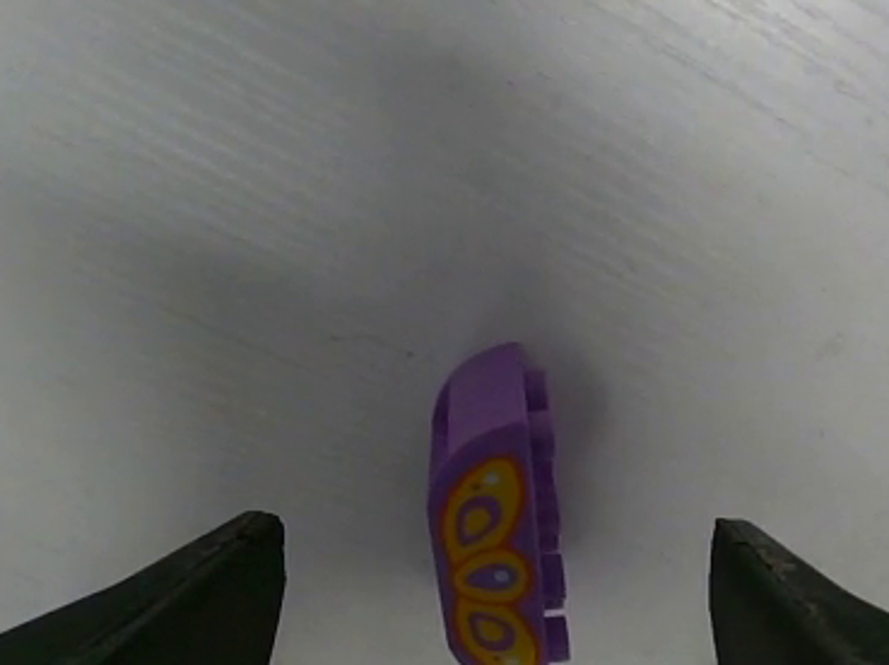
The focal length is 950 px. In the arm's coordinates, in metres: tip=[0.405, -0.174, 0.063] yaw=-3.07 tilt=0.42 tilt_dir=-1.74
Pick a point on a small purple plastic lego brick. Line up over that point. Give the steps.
Small purple plastic lego brick: pixel (492, 504)
Going straight down, the gripper lands at: (486, 484)
Error right in the image ≈ 0.001 m
Error up in the image ≈ -0.004 m
Image right, in the arm's axes = (cos(yaw), sin(yaw)) = (cos(-3.07), sin(-3.07)) = (-0.997, -0.072)
Image up, in the arm's axes = (-sin(yaw), cos(yaw)) = (0.072, -0.997)
Move = error right × image right + error up × image up = 0.001 × (-0.997, -0.072) + (-0.004) × (0.072, -0.997) = (-0.001, 0.004) m
Target = tip + move = (0.405, -0.174) + (-0.001, 0.004) = (0.404, -0.170) m
Distance to move = √((-0.001)² + 0.004²) = 0.004 m
Lined up before the move (within 0.02 m)? 0.004 < 0.02, so yes
